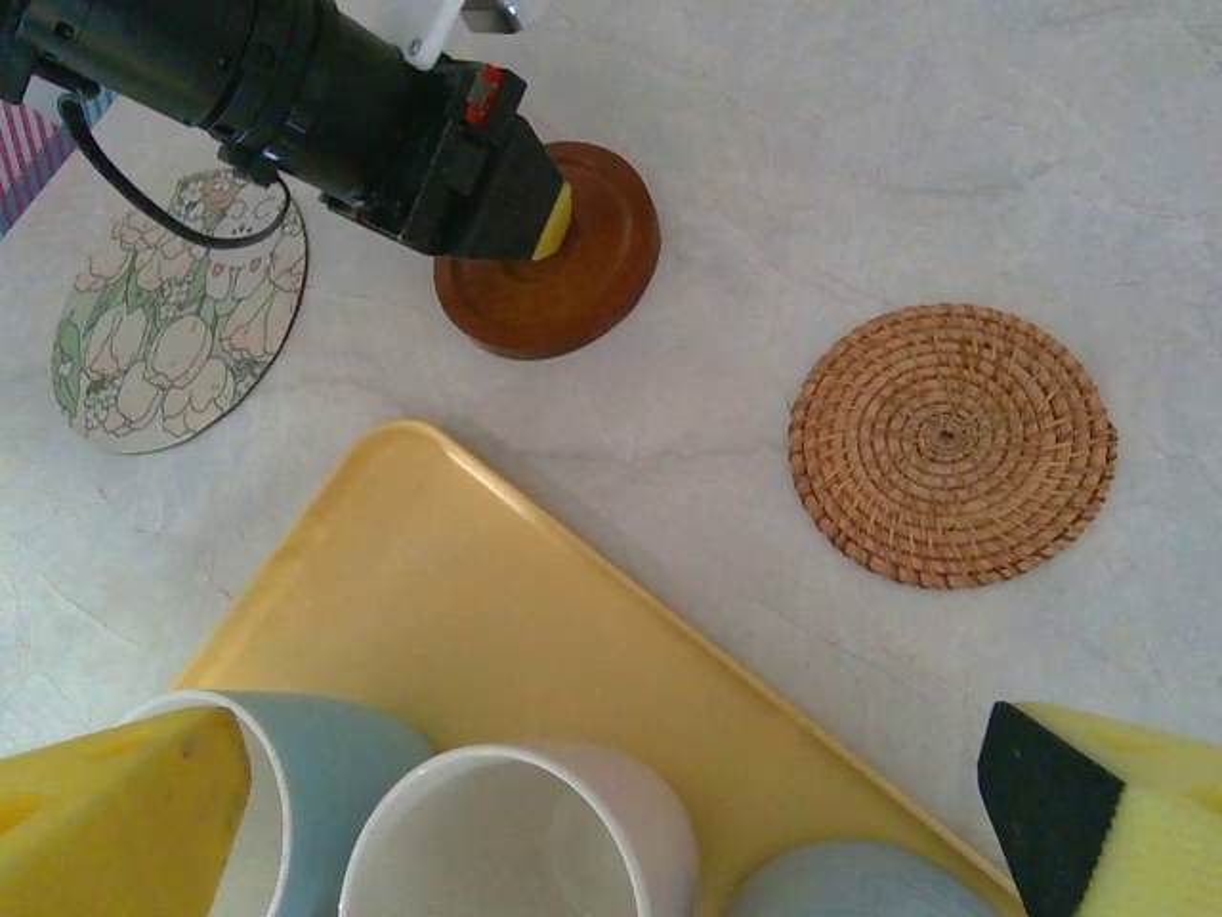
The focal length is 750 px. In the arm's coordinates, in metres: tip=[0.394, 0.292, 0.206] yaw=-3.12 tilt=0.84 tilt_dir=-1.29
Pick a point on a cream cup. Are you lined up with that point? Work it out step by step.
Cream cup: pixel (516, 843)
Spot straight below the gripper: (759, 735)
Gap right in the image ≈ -0.083 m
Gap up in the image ≈ -0.034 m
Image right, in the arm's axes = (cos(yaw), sin(yaw)) = (cos(-3.12), sin(-3.12)) = (-1.000, -0.022)
Image up, in the arm's axes = (-sin(yaw), cos(yaw)) = (0.022, -1.000)
Move = gap right × image right + gap up × image up = -0.083 × (-1.000, -0.022) + (-0.034) × (0.022, -1.000) = (0.082, 0.036) m
Goal = tip + move = (0.394, 0.292) + (0.082, 0.036) = (0.476, 0.328) m
Distance to move = √(0.082² + 0.036²) = 0.090 m
Lined up (within 0.02 m)? 0.090 ≥ 0.02, so no
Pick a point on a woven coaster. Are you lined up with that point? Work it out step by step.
Woven coaster: pixel (951, 444)
Spot straight below the gripper: (759, 735)
Gap right in the image ≈ 0.076 m
Gap up in the image ≈ 0.097 m
Image right, in the arm's axes = (cos(yaw), sin(yaw)) = (cos(-3.12), sin(-3.12)) = (-1.000, -0.022)
Image up, in the arm's axes = (-sin(yaw), cos(yaw)) = (0.022, -1.000)
Move = gap right × image right + gap up × image up = 0.076 × (-1.000, -0.022) + 0.097 × (0.022, -1.000) = (-0.074, -0.099) m
Goal = tip + move = (0.394, 0.292) + (-0.074, -0.099) = (0.320, 0.193) m
Distance to move = √((-0.074)² + (-0.099)²) = 0.124 m
Lined up (within 0.02 m)? 0.124 ≥ 0.02, so no
